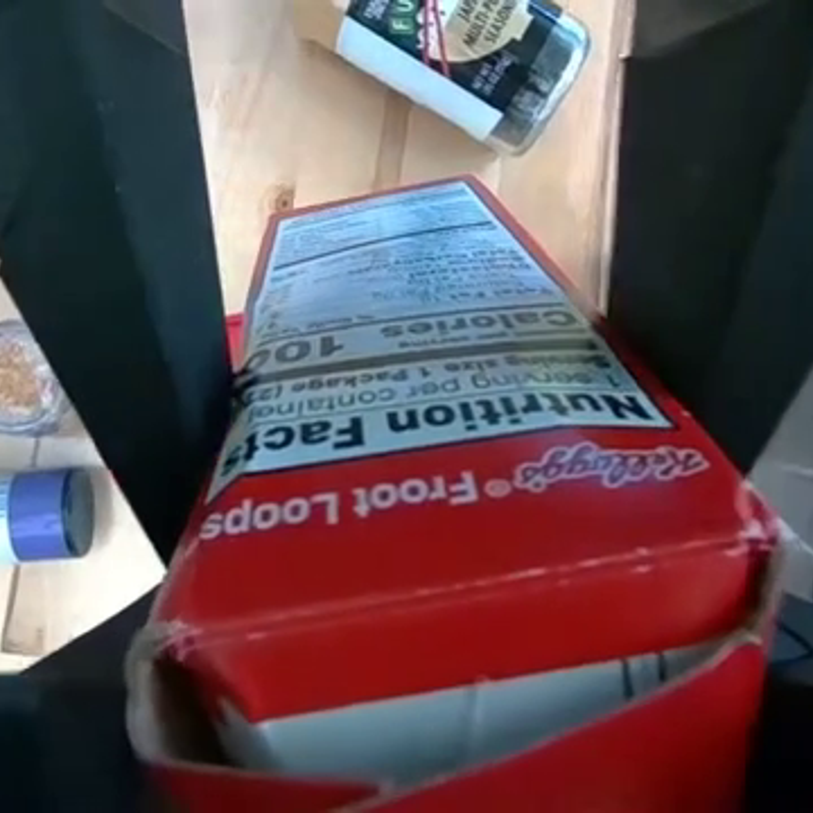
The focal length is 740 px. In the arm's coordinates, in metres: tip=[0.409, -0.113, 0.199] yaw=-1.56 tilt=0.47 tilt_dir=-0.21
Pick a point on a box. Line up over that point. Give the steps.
Box: at (461, 622)
Going straight down, the gripper lands at: (354, 496)
Gap right in the picture ≈ -0.013 m (measured parallel to the ground, though from here the point appears right of the landing spot)
Gap up in the picture ≈ -0.001 m
Picture right, in the arm's axes = (cos(yaw), sin(yaw)) = (cos(-1.56), sin(-1.56)) = (0.011, -1.000)
Picture up, in the arm's axes = (-sin(yaw), cos(yaw)) = (1.000, 0.011)
Move = gap right × picture right + gap up × picture up = -0.013 × (0.011, -1.000) + (-0.001) × (1.000, 0.011) = (-0.001, 0.013) m
Target = tip + move = (0.409, -0.113) + (-0.001, 0.013) = (0.408, -0.100) m
Length of the move = √((-0.001)² + 0.013²) = 0.013 m
Lined up before moving (within 0.02 m)? 0.013 < 0.02, so yes
